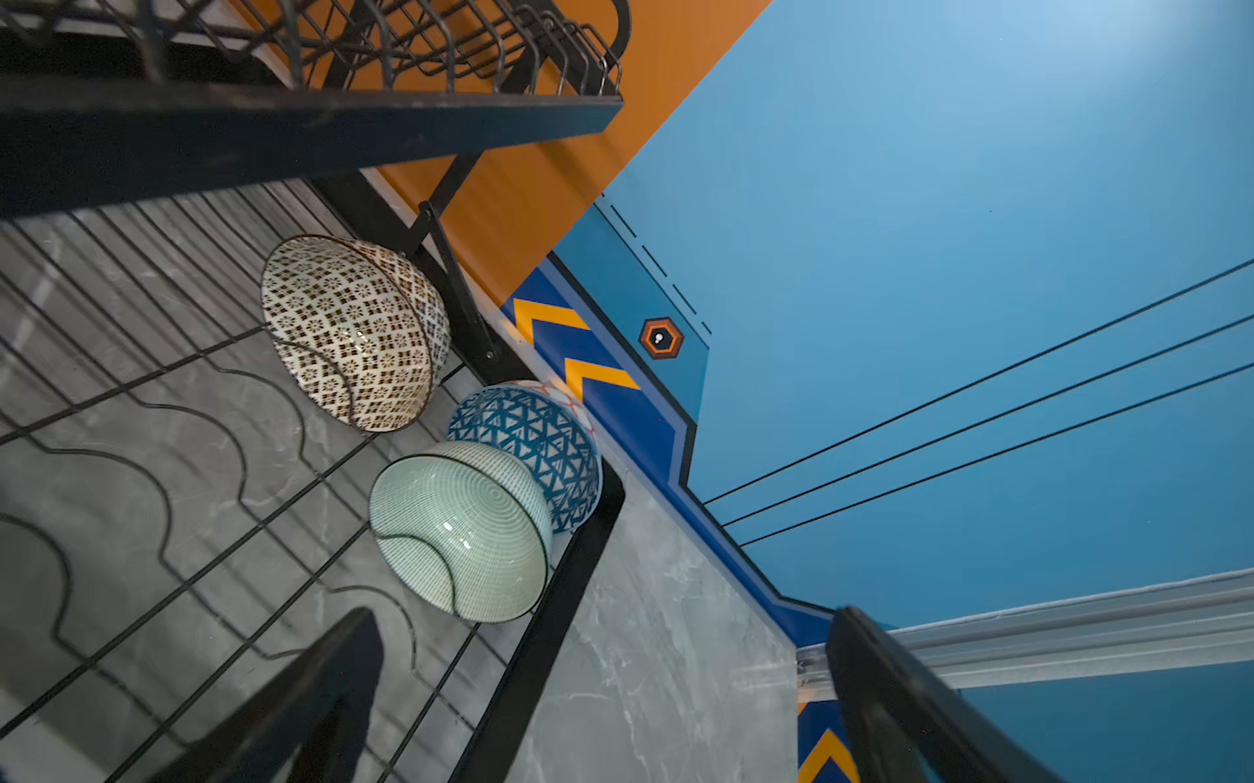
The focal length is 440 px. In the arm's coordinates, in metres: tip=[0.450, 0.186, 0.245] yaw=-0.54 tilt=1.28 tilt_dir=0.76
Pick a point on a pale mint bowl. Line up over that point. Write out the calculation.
Pale mint bowl: pixel (461, 529)
Going straight down, the gripper lands at: (311, 720)
Offset right in the picture ~ 0.047 m
Offset up in the picture ~ 0.100 m
Picture right, in the arm's axes = (cos(yaw), sin(yaw)) = (cos(-0.54), sin(-0.54)) = (0.858, -0.514)
Picture up, in the arm's axes = (-sin(yaw), cos(yaw)) = (0.514, 0.858)
Move = offset right * picture right + offset up * picture up = 0.047 * (0.858, -0.514) + 0.100 * (0.514, 0.858) = (0.092, 0.062) m
New position = tip + move = (0.450, 0.186) + (0.092, 0.062) = (0.542, 0.248) m
Length of the move = sqrt(0.092**2 + 0.062**2) = 0.111 m
Already lined up (within 0.02 m)? 0.111 >= 0.02, so no
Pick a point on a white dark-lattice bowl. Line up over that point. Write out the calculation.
White dark-lattice bowl: pixel (353, 331)
Going straight down, the gripper lands at: (311, 720)
Offset right in the picture ~ -0.061 m (as if seen from straight overhead; perspective puts the point's pixel right of the landing spot)
Offset up in the picture ~ 0.201 m
Picture right, in the arm's axes = (cos(yaw), sin(yaw)) = (cos(-0.54), sin(-0.54)) = (0.858, -0.514)
Picture up, in the arm's axes = (-sin(yaw), cos(yaw)) = (0.514, 0.858)
Move = offset right * picture right + offset up * picture up = -0.061 * (0.858, -0.514) + 0.201 * (0.514, 0.858) = (0.051, 0.204) m
New position = tip + move = (0.450, 0.186) + (0.051, 0.204) = (0.501, 0.390) m
Length of the move = sqrt(0.051**2 + 0.204**2) = 0.210 m
Already lined up (within 0.02 m)? 0.210 >= 0.02, so no
